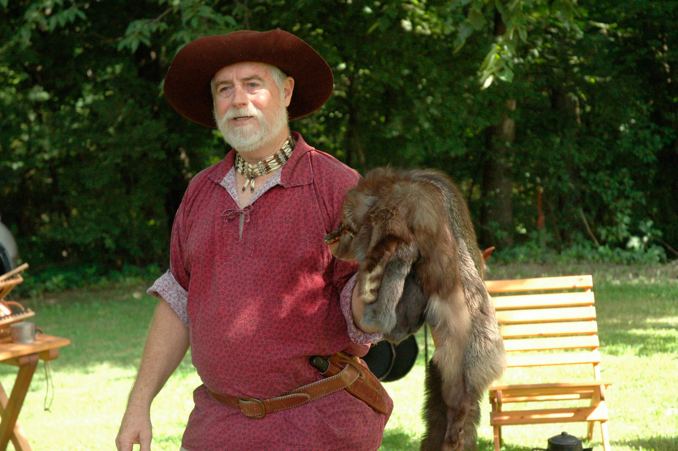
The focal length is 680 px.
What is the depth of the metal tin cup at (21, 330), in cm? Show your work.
Edges: (10, 332), (35, 332)
Real size ≈ 13.3 cm
Apparent size = 35 - 10 = 25 px
Depth = focal length × real size / apparent size = 680 × 13.3 / 25 = 361.8 cm
